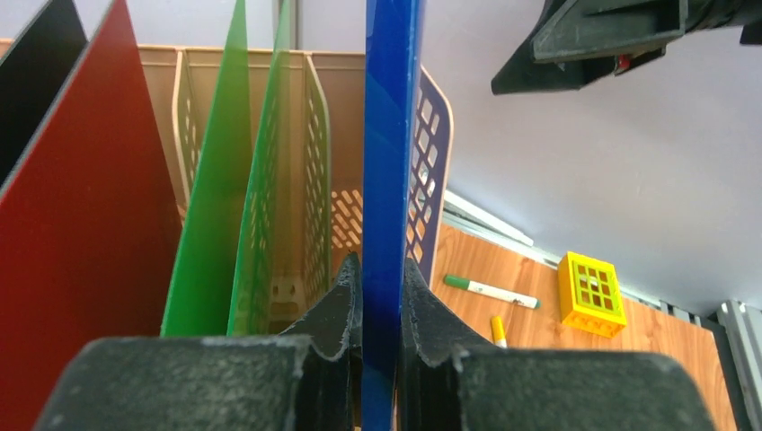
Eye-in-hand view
1. If you stood beside the camera facing the same way as the lens, which side is the folder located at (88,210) on, left or right? Answer in JSON.
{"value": "left"}
2. After turning this image 90 degrees to the right, is the folder in the top or bottom half? Answer in JSON.
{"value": "top"}
